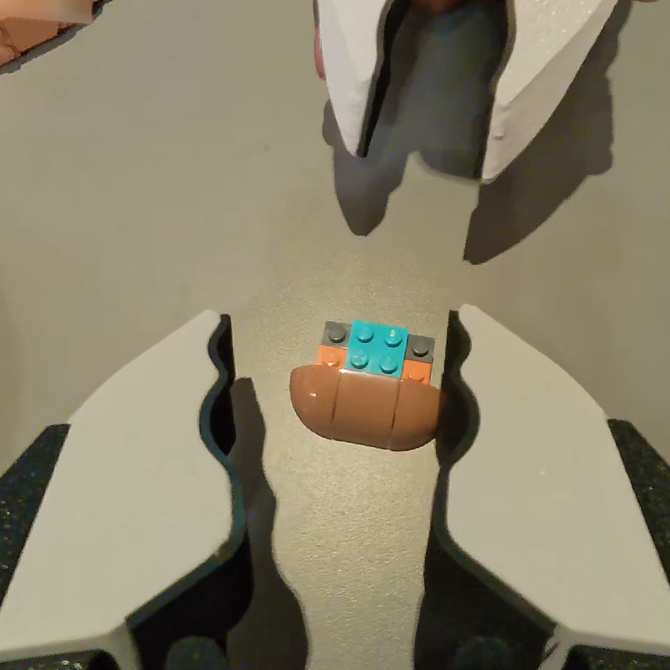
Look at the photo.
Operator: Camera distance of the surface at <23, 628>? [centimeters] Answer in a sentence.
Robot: From the viewpoint of this photo, the surface at <23, 628> is 6.2 cm away.
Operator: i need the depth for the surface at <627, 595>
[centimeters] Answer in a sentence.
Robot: The image puts the surface at <627, 595> at a depth of 6.4 cm.
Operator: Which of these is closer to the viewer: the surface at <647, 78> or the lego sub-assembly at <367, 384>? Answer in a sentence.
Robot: Between the surface at <647, 78> and the lego sub-assembly at <367, 384>, the one that comes first in depth is the lego sub-assembly at <367, 384>.
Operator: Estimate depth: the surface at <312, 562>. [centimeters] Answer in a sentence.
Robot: The estimated depth of the surface at <312, 562> from the camera is 14.4 cm.
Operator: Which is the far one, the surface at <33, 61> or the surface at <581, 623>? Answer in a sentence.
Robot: Of the surface at <33, 61> and the surface at <581, 623>, the one sitting further away is the surface at <33, 61>.
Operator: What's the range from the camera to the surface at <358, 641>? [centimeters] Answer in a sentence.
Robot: Seen from the camera, the surface at <358, 641> lies at a depth of 13.6 cm.
